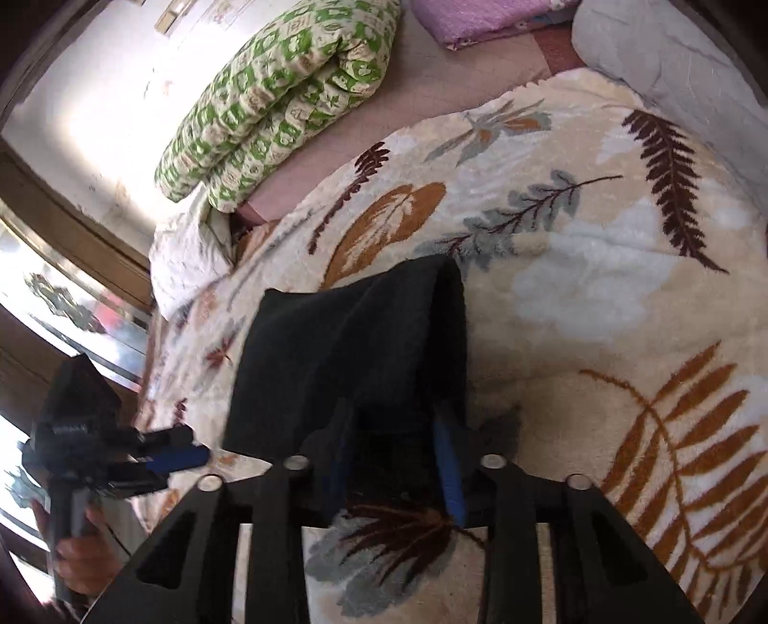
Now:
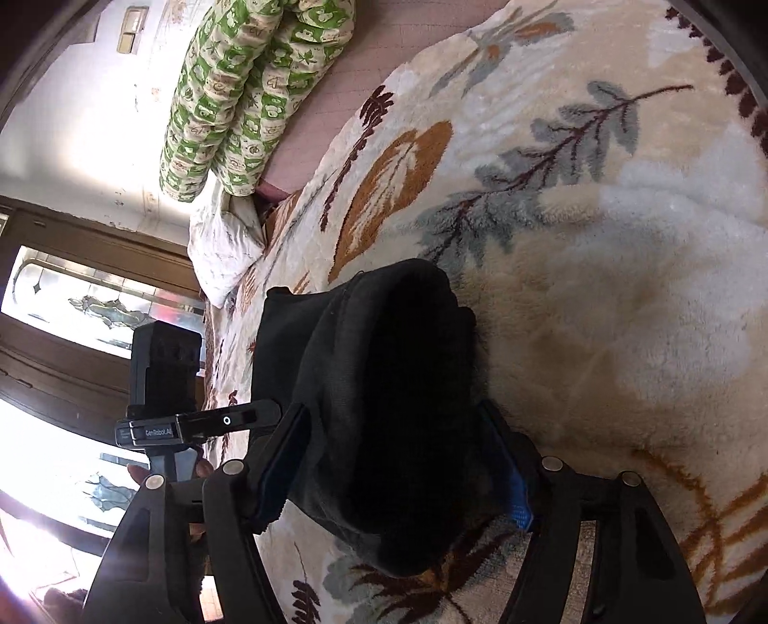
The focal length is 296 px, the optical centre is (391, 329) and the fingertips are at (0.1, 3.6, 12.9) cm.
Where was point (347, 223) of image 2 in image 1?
[341, 249]
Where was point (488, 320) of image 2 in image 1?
[471, 312]
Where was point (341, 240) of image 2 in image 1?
[333, 262]
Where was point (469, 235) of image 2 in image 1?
[458, 260]
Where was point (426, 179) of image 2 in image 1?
[421, 222]
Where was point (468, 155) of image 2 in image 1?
[458, 209]
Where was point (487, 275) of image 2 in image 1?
[470, 285]
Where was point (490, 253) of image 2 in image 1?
[472, 272]
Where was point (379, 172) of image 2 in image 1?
[376, 213]
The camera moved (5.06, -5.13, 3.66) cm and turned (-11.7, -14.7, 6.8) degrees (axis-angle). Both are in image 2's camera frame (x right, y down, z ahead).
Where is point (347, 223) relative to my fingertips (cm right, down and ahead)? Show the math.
Match in image 1: (341, 249)
Lens distortion: small
With the camera's turn undone = (341, 249) rotated by (11.7, 14.7, -6.8) degrees = (403, 183)
Shift in x = 403 - 347 = 56 px
Pixels from centre = 403 - 391 = 12 px
Depth = (focal length · move right - pixels from centre · move ahead) / shift = (296 · 5.06 - 12 · 3.66) / 56 = (1497.76 - 43.92) / 56 = 1453.84 / 56 = 26.0 cm
Right of the camera ≈ -4.1 cm
Down from the camera ≈ -9.9 cm
From the fingertips = (right, down, depth) - fingertips = (-4.1, -9.9, 26.0) - (0.1, 3.6, 12.9) = (-4.2, -13.5, 13.1) cm
Between the fingers? no
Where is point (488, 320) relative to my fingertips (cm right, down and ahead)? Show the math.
Match in image 1: (471, 312)
Lens distortion: small
With the camera's turn undone = (471, 312) rotated by (11.7, 14.7, -6.8) degrees = (559, 228)
Shift in y = 228 - 320 = -92 px
Pixels from centre = 228 - 329 = -101 px
Depth = (focal length · move down - pixels from centre · move ahead) / shift = (296 · (-5.13) - (-101) · 3.66) / (-92) = (-1518.48 - (-369.66)) / (-92) = -1148.82 / (-92) = 12.5 cm
Right of the camera ≈ 4.3 cm
Down from the camera ≈ -0.4 cm
From the fingertips = (right, down, depth) - fingertips = (4.3, -0.4, 12.5) - (0.1, 3.6, 12.9) = (4.2, -4.0, -0.4) cm
Between the fingers? no
